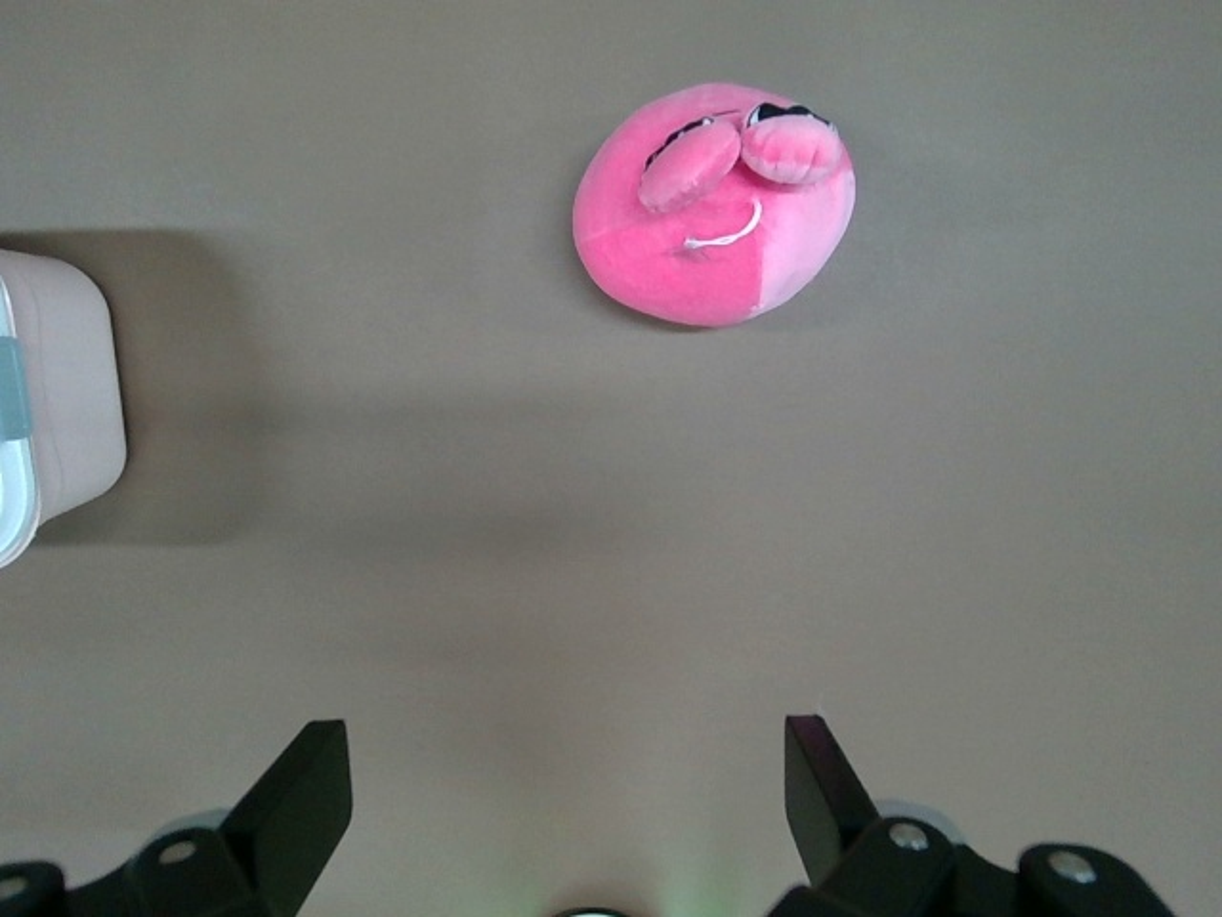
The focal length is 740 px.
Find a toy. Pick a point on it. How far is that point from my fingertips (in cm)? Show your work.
Where the fingertips would meet: pixel (566, 730), depth ≈ 16.4 cm
Toy: pixel (715, 201), depth ≈ 42.8 cm
Forward = object depth - fingertip depth = 42.8 - 16.4 = 26.4 cm
Right of the fingertips ≈ 6.8 cm
Down from the fingertips ≈ -21.0 cm
Total distance = √(forward² + right² + down²) = √(26.4² + 6.8² + (-21.0)²) = 34.4 cm
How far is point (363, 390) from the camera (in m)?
0.603
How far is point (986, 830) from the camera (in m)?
0.671
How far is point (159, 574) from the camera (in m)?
0.643
